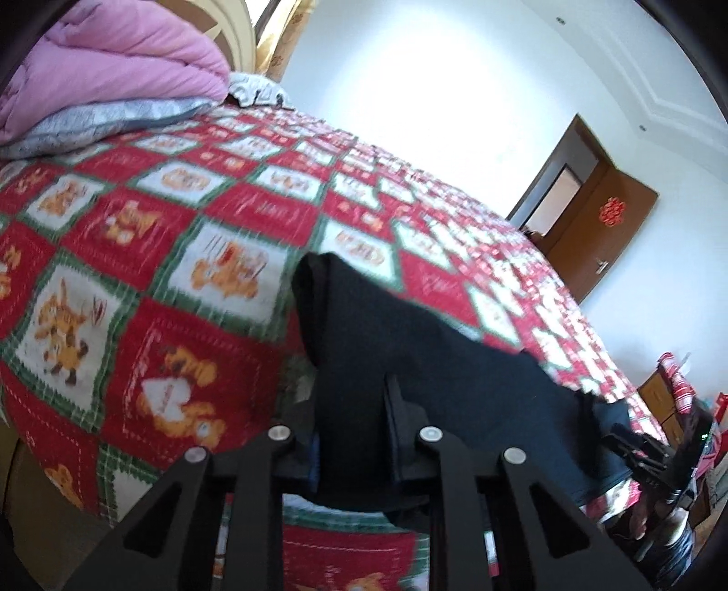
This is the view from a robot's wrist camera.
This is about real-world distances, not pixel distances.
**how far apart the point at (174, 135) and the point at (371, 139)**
~207.2 centimeters

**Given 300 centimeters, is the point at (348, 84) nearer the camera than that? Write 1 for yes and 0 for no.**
1

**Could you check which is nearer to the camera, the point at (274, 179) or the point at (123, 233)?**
The point at (123, 233)

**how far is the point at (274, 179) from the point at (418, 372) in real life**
~26.8 centimeters

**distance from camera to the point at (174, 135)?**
~29.2 centimeters

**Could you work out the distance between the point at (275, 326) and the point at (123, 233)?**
~13.7 centimeters

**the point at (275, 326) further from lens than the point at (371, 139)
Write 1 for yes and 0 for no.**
0

